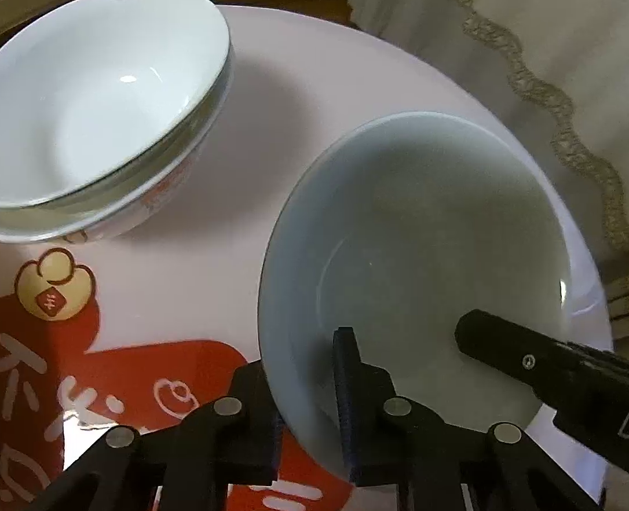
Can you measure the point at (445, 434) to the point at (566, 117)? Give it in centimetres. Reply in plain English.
Estimated: 89.0 cm.
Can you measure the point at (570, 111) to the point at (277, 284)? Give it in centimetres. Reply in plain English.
Estimated: 87.7 cm.
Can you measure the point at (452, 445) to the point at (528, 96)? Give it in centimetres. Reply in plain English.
Estimated: 95.3 cm.
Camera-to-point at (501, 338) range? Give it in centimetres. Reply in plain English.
Close to 12.8 cm.
